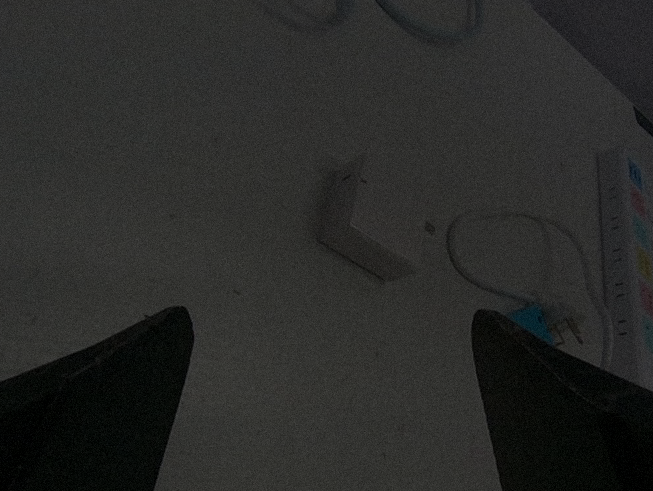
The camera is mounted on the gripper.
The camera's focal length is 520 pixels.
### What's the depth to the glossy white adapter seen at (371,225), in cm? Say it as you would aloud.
twenty-nine centimetres

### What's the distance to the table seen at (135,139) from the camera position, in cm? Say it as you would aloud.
twenty-five centimetres

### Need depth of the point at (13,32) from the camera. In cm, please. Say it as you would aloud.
twenty-three centimetres

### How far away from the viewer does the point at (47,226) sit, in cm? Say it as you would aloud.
twenty-one centimetres

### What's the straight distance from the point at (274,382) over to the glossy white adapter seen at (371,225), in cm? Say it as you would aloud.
ten centimetres

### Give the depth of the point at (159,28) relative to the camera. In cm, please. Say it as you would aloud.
twenty-eight centimetres

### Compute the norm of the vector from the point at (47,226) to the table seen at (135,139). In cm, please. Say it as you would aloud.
six centimetres

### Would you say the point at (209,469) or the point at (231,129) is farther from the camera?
the point at (231,129)

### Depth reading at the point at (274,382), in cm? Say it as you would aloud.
twenty-five centimetres

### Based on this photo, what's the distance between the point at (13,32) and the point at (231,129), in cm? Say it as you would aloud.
ten centimetres

